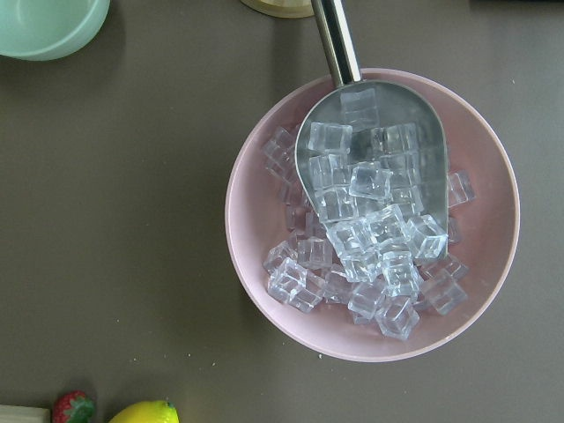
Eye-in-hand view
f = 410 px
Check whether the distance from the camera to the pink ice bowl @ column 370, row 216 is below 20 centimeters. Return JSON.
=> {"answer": false}
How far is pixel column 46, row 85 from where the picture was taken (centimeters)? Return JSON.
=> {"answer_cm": 37.9}
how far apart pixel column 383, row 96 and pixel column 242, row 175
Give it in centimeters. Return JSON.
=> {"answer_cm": 11.0}
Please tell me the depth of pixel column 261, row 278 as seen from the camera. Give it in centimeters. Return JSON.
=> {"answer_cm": 30.8}
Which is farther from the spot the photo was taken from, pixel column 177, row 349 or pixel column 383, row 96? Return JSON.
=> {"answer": "pixel column 177, row 349"}
